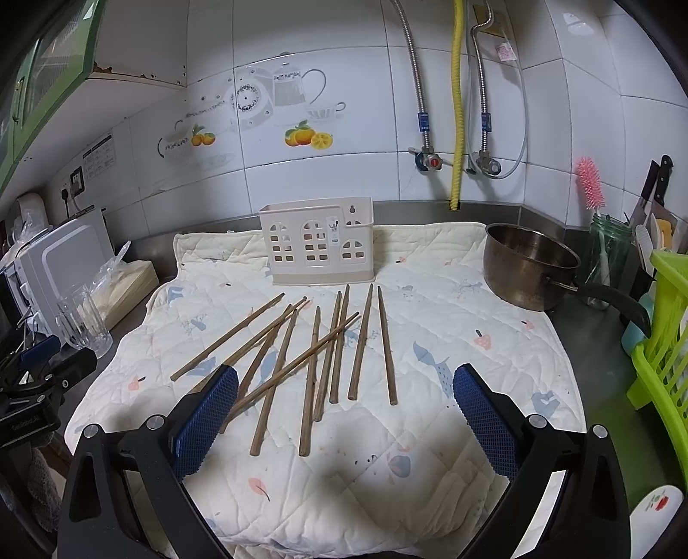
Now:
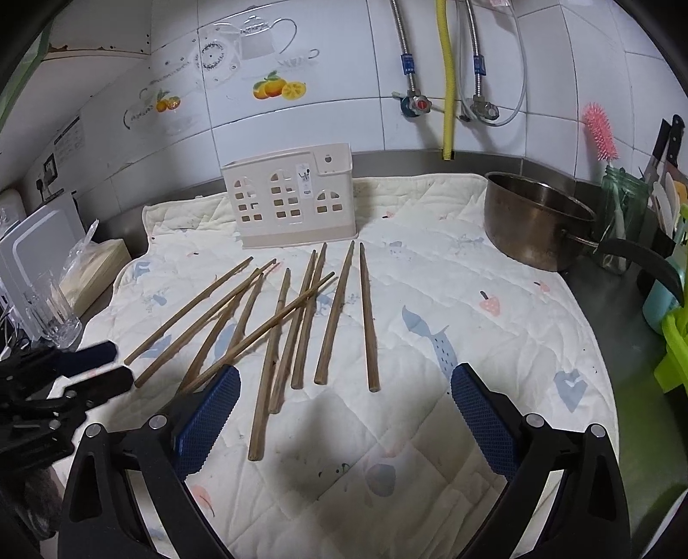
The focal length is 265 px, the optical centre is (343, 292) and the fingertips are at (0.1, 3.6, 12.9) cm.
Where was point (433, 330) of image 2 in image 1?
[437, 360]
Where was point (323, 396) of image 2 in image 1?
[354, 408]
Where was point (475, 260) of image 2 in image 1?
[473, 303]
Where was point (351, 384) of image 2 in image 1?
[375, 399]
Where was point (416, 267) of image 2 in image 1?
[424, 308]
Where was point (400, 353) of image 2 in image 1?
[412, 377]
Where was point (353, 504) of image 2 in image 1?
[380, 483]
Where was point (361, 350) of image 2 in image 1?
[382, 374]
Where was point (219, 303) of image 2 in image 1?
[260, 333]
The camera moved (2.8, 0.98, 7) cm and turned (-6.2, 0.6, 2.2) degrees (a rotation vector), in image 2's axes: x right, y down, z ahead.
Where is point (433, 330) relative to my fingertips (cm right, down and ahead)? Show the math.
Same point in image 1: (437, 360)
Lens distortion: small
Without the rotation = (437, 360) rotated by (6.2, -0.6, -2.2) degrees = (434, 326)
Disparity in y = 326 - 330 = -4 px, too small to triangulate
Depth: about 23.0 cm
Right of the camera: about 8.2 cm
Down from the camera: about 3.5 cm
Offset = (right, down, depth) - fingertips = (8.2, 3.5, 23.0) - (0.1, 3.6, 12.9) = (8.1, -0.1, 10.1) cm
Is that point where the fingertips would close? no
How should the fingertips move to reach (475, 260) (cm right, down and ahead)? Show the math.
Same point in image 1: (473, 303)
Lens distortion: small
Without the rotation = (473, 303) rotated by (6.2, -0.6, -2.2) degrees = (470, 269)
Disparity in y = 269 - 260 = 9 px, too small to triangulate
Depth: about 31.5 cm
Right of the camera: about 17.3 cm
Down from the camera: about -4.1 cm
Offset = (right, down, depth) - fingertips = (17.3, -4.1, 31.5) - (0.1, 3.6, 12.9) = (17.2, -7.7, 18.6) cm
Is that point where the fingertips would close? no
